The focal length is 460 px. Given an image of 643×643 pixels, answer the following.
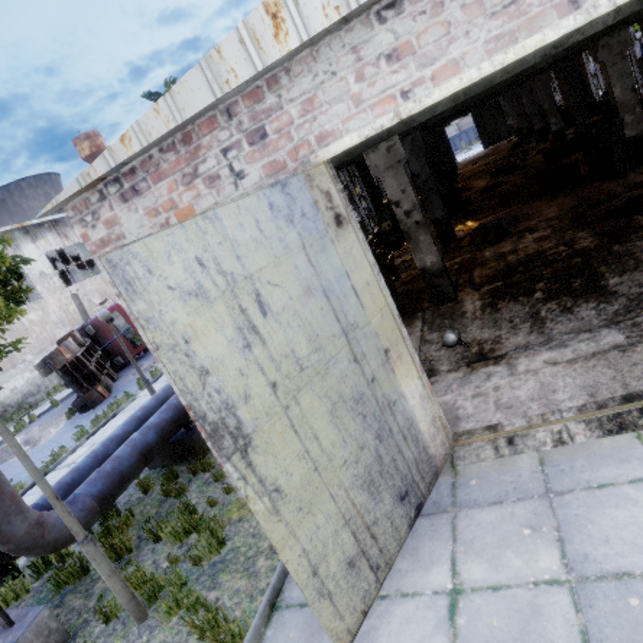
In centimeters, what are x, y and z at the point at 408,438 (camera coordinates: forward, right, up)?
(522, 98, -132)

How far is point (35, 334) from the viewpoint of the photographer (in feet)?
91.6

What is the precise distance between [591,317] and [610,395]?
2247mm

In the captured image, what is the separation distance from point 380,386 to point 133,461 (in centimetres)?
514

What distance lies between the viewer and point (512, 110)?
3993cm

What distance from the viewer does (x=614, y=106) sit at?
13.7 metres

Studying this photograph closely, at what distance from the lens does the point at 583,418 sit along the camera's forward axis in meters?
5.37

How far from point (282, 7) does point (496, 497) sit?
5.40 m

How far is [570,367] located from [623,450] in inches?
68.7

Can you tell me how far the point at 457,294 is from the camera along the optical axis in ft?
36.7

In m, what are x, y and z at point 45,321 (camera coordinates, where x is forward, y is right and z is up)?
(28.78, -17.25, 0.00)

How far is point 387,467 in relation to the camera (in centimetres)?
486

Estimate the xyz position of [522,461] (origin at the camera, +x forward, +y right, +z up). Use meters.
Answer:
(5.33, 2.31, -1.61)

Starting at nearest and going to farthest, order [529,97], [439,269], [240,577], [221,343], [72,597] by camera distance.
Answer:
[221,343], [240,577], [72,597], [439,269], [529,97]

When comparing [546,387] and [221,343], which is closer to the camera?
[221,343]

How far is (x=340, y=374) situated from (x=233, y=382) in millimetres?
1284

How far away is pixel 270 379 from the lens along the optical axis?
12.8ft

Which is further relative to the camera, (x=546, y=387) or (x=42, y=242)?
(x=42, y=242)

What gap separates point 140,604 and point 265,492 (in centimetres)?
352

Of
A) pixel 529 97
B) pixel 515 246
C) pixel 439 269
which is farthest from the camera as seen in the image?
pixel 529 97

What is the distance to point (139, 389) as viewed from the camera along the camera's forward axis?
1765cm

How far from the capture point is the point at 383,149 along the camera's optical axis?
32.7 feet

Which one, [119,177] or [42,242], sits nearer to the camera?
[119,177]
